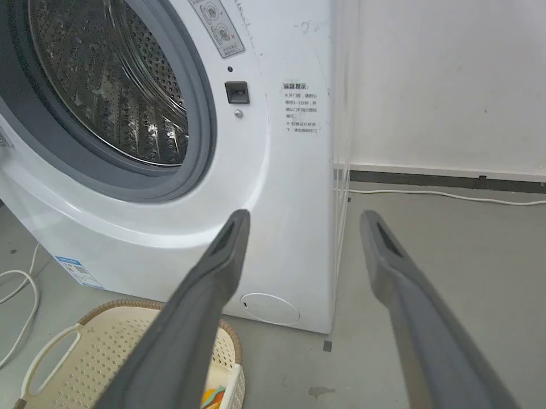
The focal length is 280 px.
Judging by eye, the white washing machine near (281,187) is 31.6 centimetres from the camera.
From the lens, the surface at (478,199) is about 75.4 centimetres away.
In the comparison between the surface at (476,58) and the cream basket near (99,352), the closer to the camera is the cream basket near (99,352).
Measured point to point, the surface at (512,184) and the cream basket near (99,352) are 107.3 centimetres apart.
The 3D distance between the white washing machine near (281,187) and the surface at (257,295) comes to 25.7 centimetres.
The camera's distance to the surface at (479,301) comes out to 54.9 centimetres.
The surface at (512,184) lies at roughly 73.6 centimetres from the camera.
